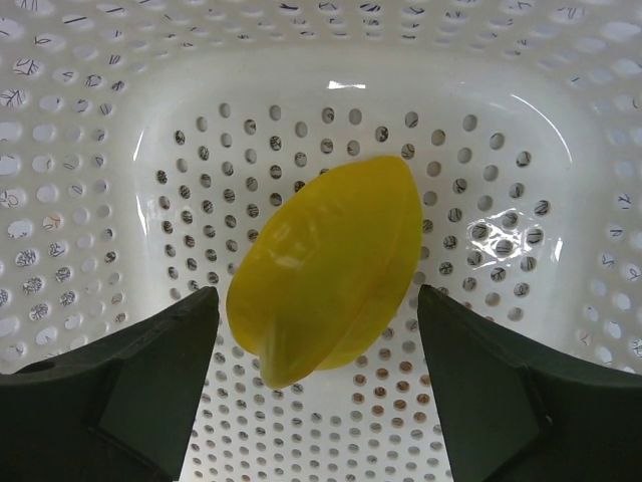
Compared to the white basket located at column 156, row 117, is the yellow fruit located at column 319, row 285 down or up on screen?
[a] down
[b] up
a
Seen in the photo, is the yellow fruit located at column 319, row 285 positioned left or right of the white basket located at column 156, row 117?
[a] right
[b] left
a
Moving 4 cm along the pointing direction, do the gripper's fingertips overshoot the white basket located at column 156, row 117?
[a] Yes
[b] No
b
